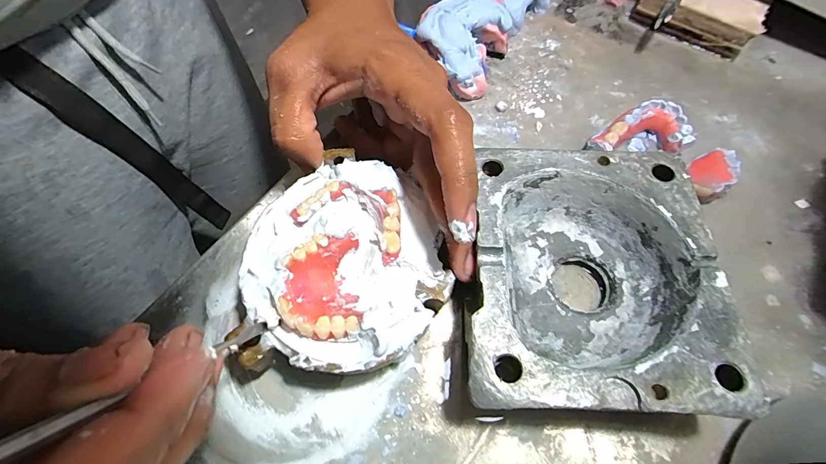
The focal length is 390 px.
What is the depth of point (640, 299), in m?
0.175
